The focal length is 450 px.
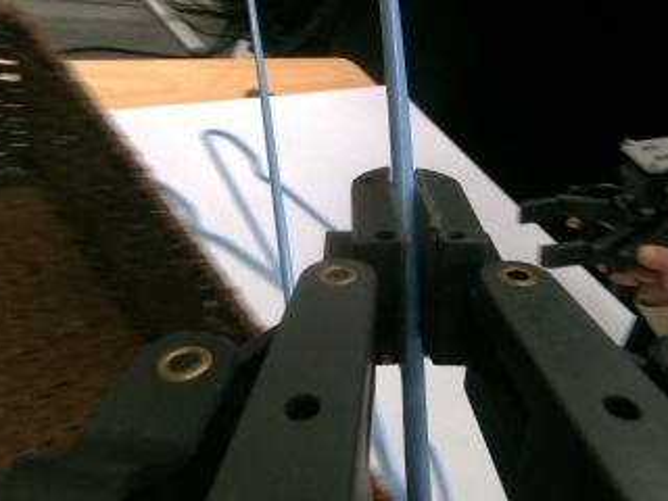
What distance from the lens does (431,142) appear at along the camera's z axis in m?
0.65

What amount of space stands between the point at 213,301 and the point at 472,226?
0.15 m

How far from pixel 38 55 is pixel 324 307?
0.28 meters

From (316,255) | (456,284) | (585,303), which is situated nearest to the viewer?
(456,284)

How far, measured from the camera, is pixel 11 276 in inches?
11.46

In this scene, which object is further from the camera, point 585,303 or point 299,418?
point 585,303

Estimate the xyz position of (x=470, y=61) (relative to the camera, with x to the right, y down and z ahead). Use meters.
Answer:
(0.330, -0.456, 1.064)

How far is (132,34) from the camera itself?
1737 mm

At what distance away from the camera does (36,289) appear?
29.2 centimetres

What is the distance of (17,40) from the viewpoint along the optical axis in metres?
0.27

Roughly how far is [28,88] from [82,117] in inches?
2.73

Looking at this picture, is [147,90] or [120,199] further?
[147,90]

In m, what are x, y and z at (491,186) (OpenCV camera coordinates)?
(0.232, -0.094, 0.647)

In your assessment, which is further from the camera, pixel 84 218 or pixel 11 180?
pixel 11 180

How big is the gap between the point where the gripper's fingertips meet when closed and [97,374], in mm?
239

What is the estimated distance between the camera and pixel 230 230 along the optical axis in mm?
391

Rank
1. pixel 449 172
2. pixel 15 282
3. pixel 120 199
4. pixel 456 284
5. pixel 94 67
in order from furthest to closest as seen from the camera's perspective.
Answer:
pixel 449 172, pixel 94 67, pixel 15 282, pixel 120 199, pixel 456 284

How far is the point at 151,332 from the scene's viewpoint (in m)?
0.29

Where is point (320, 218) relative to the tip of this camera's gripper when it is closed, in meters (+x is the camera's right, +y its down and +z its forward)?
(-0.027, -0.027, 0.343)

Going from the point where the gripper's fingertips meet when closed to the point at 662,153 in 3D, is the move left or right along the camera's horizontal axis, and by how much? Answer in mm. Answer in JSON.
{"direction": "right", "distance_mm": 275}

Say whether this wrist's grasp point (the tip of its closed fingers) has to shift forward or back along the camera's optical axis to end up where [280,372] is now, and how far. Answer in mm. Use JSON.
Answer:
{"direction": "back", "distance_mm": 50}

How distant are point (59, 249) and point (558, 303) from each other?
1.074 feet

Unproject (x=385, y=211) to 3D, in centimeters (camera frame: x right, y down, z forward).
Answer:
(1.1, -0.8, 9.5)

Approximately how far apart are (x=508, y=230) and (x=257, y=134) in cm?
34.1

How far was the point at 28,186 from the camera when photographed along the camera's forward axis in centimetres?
33.3

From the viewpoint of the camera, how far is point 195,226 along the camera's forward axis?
1.241 ft

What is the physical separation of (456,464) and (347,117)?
434 millimetres
